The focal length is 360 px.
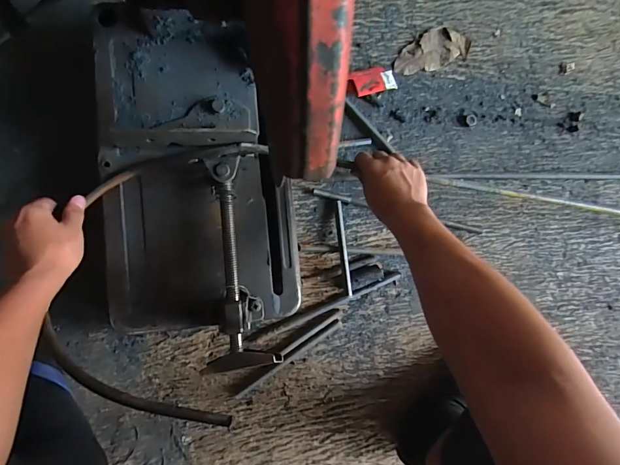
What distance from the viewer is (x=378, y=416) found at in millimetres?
607

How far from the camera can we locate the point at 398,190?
1.437 ft

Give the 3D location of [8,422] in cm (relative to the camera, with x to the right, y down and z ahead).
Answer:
(-22.6, 14.2, 27.2)

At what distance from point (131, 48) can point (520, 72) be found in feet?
2.098

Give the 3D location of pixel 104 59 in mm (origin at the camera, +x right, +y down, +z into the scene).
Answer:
(-272, -229, 483)

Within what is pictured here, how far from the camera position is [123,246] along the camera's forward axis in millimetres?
480

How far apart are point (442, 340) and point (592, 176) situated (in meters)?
0.552

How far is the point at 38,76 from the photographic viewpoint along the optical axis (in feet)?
1.675

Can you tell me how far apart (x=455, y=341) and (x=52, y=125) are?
59.6 centimetres

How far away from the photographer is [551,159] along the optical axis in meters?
0.653

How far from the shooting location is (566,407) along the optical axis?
0.715ft

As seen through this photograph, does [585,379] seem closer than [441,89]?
Yes

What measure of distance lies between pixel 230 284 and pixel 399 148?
1.177 ft

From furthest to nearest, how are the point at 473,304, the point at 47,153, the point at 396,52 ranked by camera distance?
the point at 396,52, the point at 47,153, the point at 473,304

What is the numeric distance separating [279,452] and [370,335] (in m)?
0.229

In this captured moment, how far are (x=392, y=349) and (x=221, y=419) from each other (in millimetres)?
317

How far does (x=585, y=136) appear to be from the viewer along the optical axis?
0.662 m

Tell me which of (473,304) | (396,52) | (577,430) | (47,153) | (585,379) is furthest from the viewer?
(396,52)

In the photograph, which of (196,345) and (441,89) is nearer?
(196,345)

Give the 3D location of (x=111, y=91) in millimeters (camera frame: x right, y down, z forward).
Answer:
(-263, -186, 483)

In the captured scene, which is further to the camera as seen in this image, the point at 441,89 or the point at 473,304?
the point at 441,89

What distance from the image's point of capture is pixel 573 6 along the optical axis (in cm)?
68.2

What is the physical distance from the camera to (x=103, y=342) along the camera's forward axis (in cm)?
53.2
